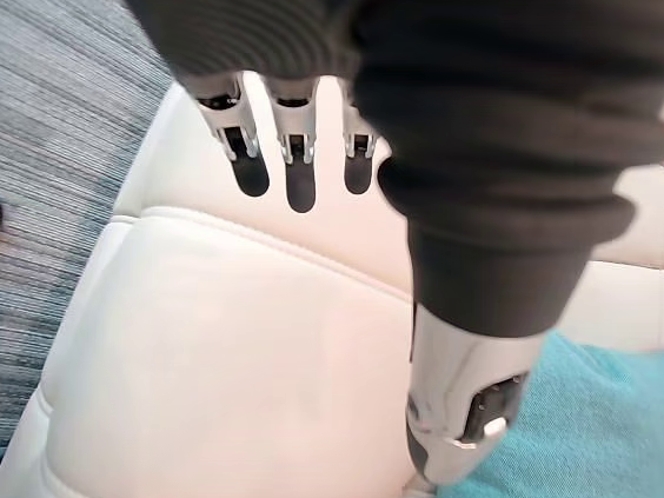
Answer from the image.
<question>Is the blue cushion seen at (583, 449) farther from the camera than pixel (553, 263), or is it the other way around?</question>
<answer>blue cushion seen at (583, 449)</answer>
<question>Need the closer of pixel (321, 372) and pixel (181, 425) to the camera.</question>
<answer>pixel (181, 425)</answer>
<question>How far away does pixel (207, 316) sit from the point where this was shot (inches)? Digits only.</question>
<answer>9</answer>
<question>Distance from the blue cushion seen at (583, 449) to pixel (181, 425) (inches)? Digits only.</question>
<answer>13</answer>
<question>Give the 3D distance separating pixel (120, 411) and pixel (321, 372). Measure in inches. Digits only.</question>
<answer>5</answer>
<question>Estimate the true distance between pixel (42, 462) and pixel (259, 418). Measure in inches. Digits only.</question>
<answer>6</answer>
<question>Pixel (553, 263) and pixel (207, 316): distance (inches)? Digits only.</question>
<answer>9</answer>
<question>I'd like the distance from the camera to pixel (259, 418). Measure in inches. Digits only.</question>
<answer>9</answer>
